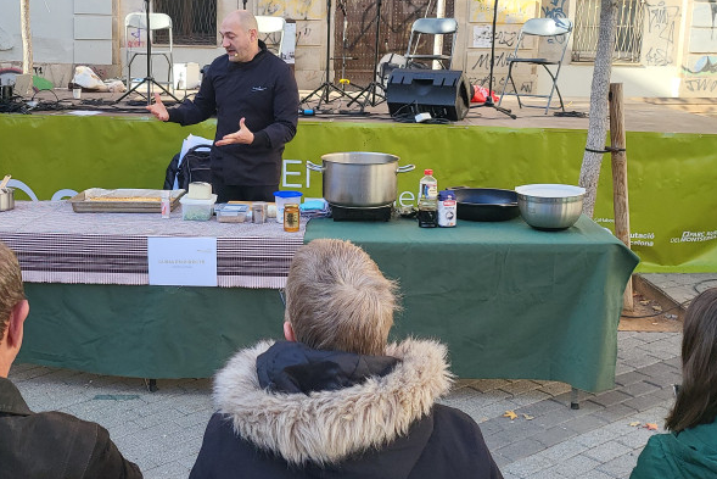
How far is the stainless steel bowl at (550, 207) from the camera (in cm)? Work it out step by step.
Edges: (516, 194), (586, 194)
True size ≈ 34.5 cm
Size in the image = 586 - 516 = 70 px
Focal length ≈ 840 px
Depth = focal length × true size / size in the image = 840 × 34.5 / 70 = 414.0 cm
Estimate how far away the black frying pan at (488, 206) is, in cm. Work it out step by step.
Edges: (457, 203), (518, 206)
True size ≈ 32.3 cm
Size in the image = √((518 - 457)² + (206 - 203)²) = 61 px
Depth = focal length × true size / size in the image = 840 × 32.3 / 61 = 444.8 cm
